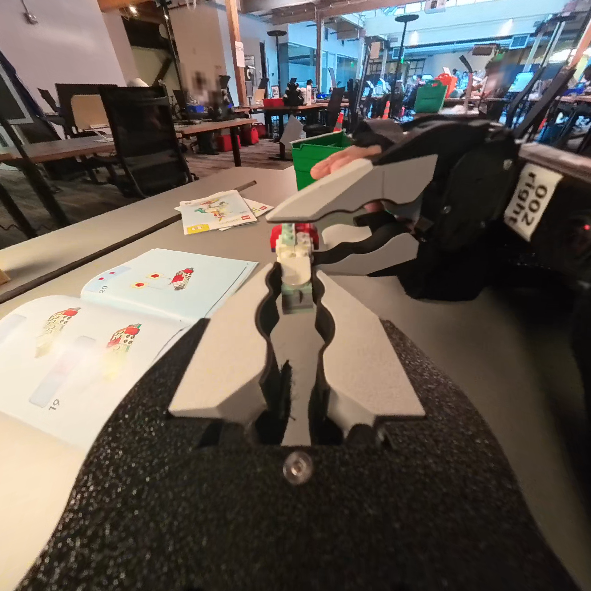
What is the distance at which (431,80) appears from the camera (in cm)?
322.5

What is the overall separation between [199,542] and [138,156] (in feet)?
7.53

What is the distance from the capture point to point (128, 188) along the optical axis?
6.040 feet

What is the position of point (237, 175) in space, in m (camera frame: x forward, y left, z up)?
(0.717, 0.169, 0.347)

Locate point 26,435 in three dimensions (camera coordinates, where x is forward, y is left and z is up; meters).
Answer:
(0.173, 0.187, -0.097)

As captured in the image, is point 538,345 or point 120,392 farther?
point 538,345

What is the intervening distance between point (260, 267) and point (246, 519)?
0.30m

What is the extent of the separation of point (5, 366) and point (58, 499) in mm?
126

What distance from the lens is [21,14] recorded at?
4105 mm

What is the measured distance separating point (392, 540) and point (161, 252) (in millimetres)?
407

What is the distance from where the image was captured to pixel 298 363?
0.21 m

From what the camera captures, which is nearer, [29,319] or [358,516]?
[358,516]

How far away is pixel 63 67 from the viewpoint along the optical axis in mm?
4681

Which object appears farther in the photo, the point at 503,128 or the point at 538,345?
the point at 538,345

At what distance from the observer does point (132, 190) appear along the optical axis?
1.85m

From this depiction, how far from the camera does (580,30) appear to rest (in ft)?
12.21

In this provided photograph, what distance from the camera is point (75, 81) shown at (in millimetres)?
4895

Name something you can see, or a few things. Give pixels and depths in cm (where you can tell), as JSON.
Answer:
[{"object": "green bin", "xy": [316, 160]}, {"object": "open manual", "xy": [134, 300], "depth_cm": 27.5}, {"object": "table", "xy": [479, 367], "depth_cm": 20.5}]
